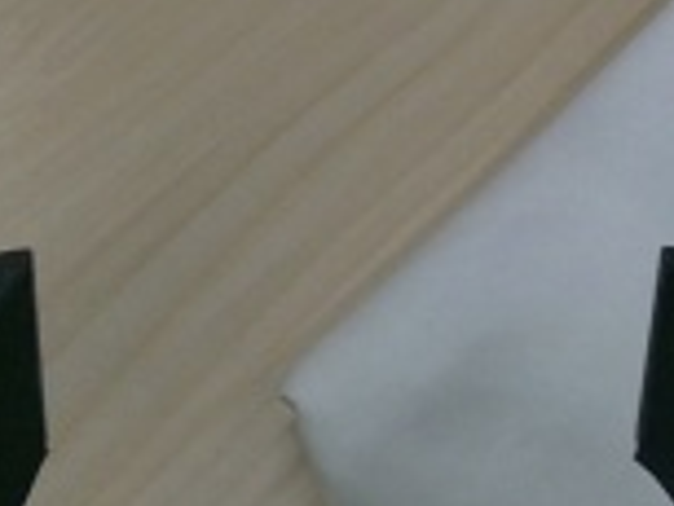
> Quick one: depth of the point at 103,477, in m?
0.183
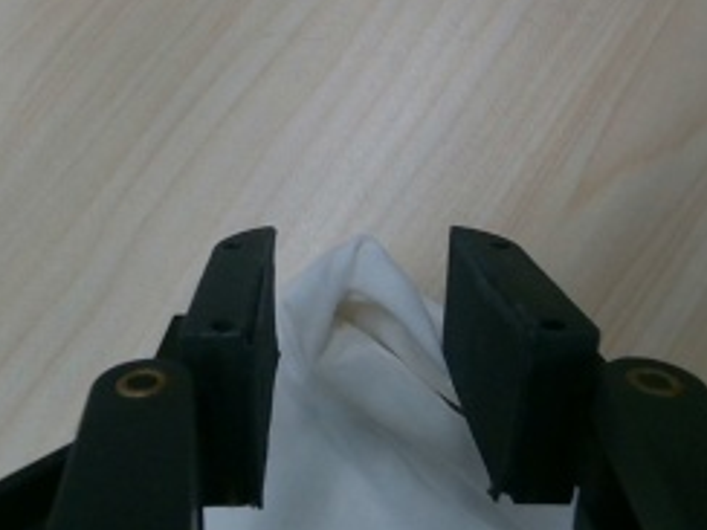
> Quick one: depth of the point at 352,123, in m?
0.192
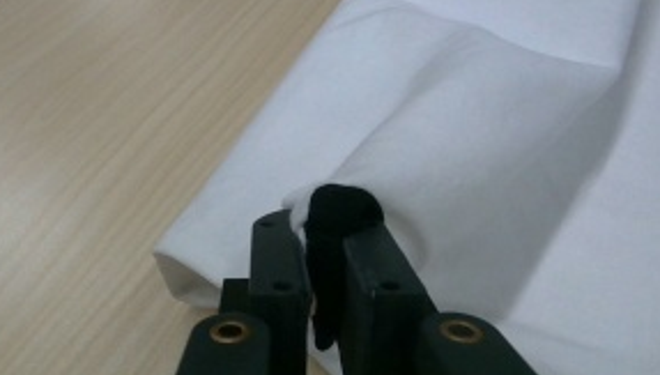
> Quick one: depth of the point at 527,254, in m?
0.176
